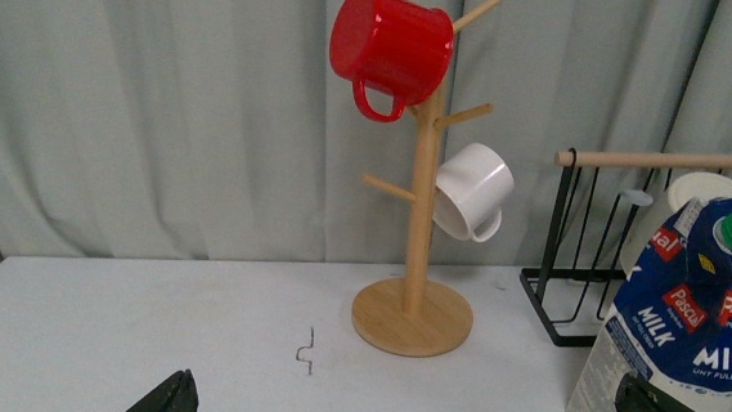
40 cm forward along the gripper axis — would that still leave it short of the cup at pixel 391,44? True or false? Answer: false
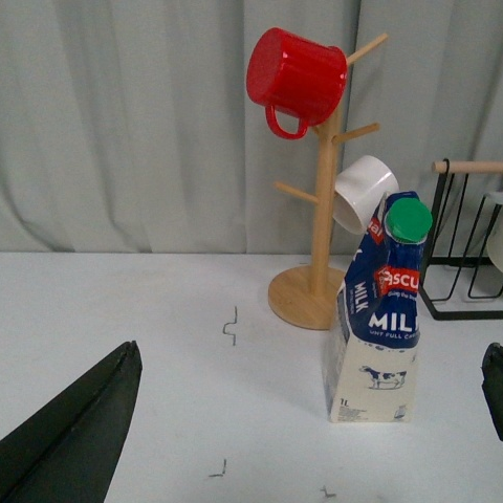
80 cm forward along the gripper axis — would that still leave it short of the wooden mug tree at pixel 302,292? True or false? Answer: false
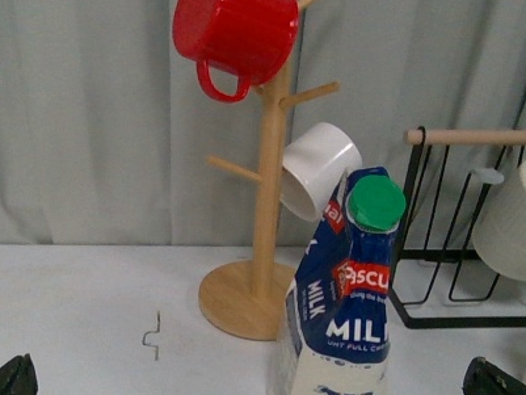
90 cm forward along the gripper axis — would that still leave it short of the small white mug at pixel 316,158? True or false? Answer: false
